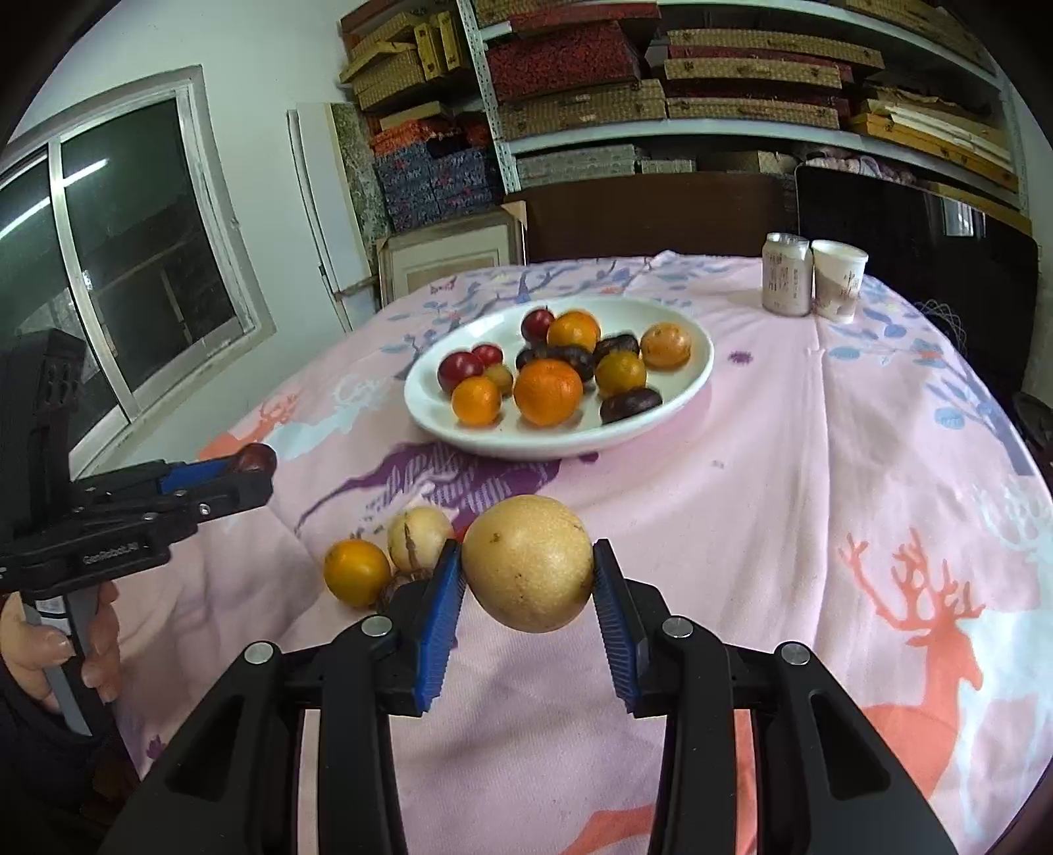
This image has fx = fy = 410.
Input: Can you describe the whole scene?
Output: A black gripper with blue pads holds a round yellowish fruit above a table with a pink patterned cloth, while a second gripper held by a hand is at the left. A white plate of assorted fruit, a can and a paper cup are on the table. Behind it are shelves stacked with boxes, and there is a dark window on the left.
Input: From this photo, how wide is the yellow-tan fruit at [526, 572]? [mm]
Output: 36mm
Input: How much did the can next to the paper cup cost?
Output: Can't tell from the photo.
